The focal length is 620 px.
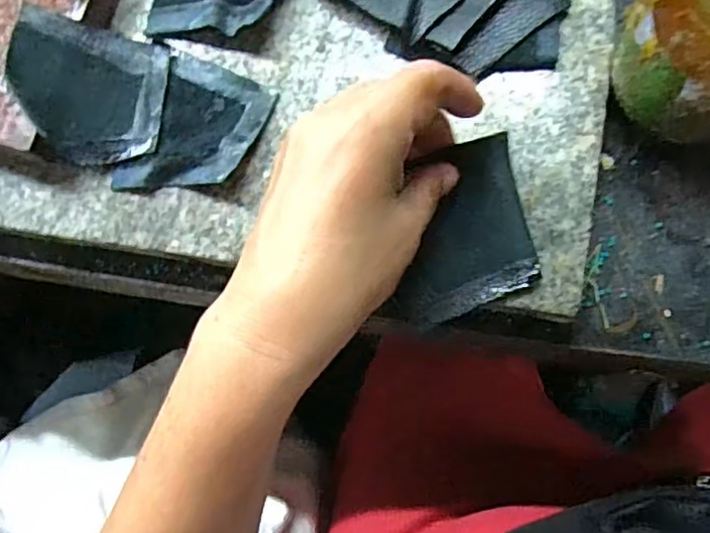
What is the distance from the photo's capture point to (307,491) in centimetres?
49.8

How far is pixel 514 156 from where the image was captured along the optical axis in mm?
297

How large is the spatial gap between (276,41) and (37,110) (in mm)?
124

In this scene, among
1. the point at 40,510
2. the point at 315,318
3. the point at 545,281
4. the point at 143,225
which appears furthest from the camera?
the point at 40,510

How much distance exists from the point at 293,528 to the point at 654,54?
1.341ft

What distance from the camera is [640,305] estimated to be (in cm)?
29.1

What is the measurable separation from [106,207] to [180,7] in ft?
0.369

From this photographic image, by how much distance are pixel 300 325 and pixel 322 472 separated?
338mm

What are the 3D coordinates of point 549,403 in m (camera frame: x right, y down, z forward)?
(0.169, 0.120, 0.537)

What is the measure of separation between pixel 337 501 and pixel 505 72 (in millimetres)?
362

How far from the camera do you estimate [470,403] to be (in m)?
0.544

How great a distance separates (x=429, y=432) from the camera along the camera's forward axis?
20.96 inches

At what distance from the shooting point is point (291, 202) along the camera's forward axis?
22.6 centimetres

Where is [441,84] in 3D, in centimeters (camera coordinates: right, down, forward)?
(3.2, -6.9, 23.7)

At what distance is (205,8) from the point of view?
0.327 metres

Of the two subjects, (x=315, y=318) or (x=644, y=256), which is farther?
(x=644, y=256)

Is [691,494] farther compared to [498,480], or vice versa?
[498,480]

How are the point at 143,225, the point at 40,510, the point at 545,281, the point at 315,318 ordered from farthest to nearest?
the point at 40,510 → the point at 143,225 → the point at 545,281 → the point at 315,318

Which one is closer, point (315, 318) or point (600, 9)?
point (315, 318)

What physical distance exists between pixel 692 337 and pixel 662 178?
78 mm

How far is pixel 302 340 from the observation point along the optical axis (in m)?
0.217

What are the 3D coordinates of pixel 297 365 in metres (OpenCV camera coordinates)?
(-0.021, 0.036, 0.219)

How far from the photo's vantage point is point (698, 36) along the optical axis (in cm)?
24.1
